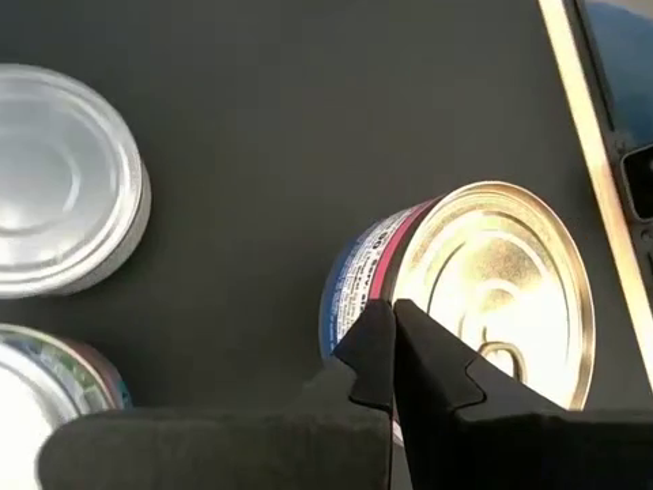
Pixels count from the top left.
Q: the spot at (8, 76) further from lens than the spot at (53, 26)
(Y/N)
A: N.
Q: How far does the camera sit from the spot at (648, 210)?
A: 24.9 cm.
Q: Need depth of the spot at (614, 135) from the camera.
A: 27.3 cm.
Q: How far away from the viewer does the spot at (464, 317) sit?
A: 12.0 cm.
